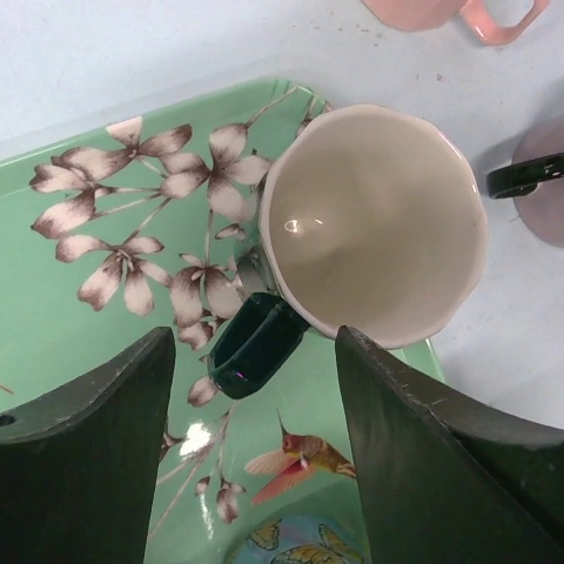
Suppose a grasp at the current spot misses the mug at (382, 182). Seen from the camera, which side of the mug did the empty grasp land on, right or left? -> left
Someone directly in front of the camera, looking back at it, wants to face the mug. Should they turn left or right? -> left
